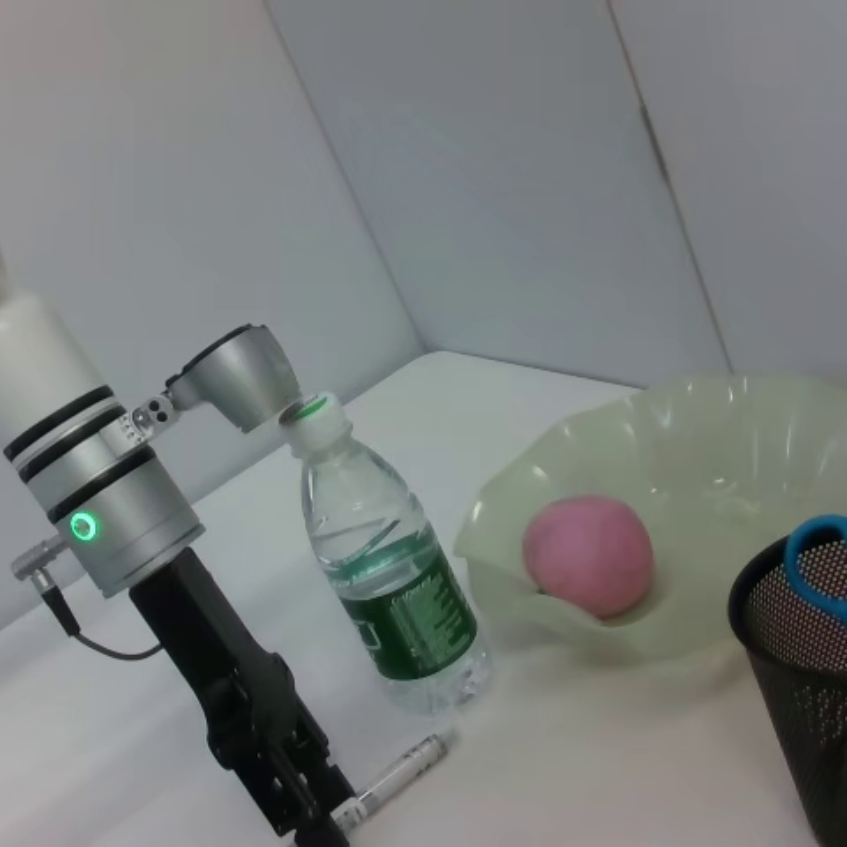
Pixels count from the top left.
[INFO] d(the bottle at (374, 542), the fruit plate at (724, 459)): 22.1 cm
[INFO] width of the bottle: 5.7 cm
[INFO] real length of the bottle: 17.9 cm
